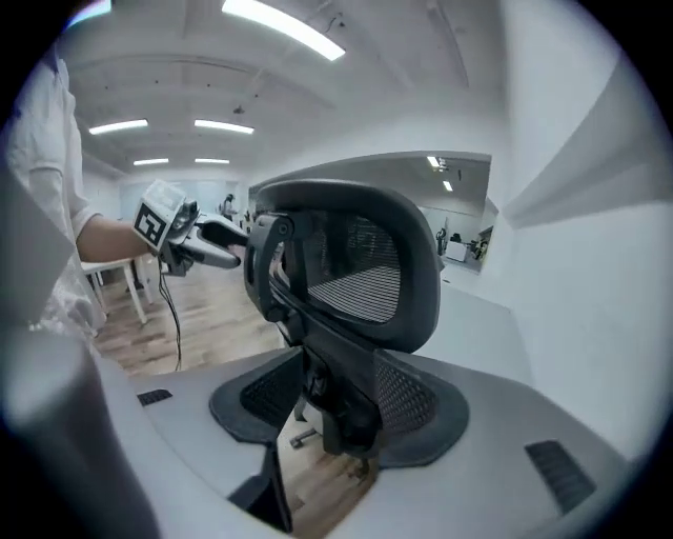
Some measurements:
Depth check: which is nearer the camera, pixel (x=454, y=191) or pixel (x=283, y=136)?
pixel (x=454, y=191)
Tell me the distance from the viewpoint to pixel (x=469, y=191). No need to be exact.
8 ft
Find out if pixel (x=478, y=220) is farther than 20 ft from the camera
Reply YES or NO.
NO
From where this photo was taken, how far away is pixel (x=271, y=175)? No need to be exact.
14 ft
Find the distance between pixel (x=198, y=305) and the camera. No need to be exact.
5 ft
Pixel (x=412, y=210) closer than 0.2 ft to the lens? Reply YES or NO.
NO
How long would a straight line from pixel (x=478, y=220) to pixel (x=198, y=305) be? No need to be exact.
17 ft
